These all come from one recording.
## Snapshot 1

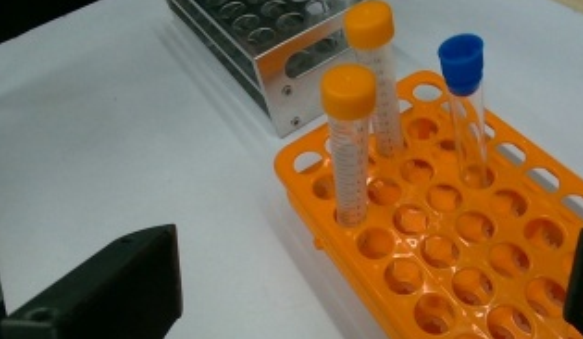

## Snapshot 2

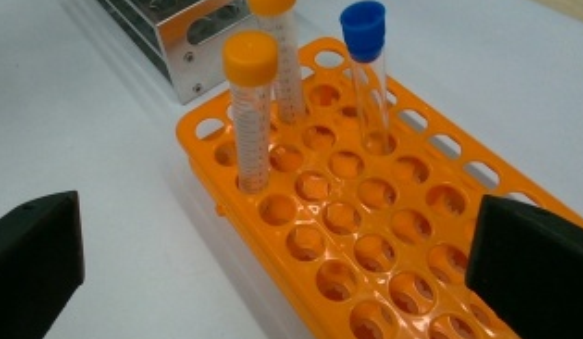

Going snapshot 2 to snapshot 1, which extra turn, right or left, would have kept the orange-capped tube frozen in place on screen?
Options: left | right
right

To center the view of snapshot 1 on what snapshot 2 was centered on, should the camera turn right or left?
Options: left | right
right

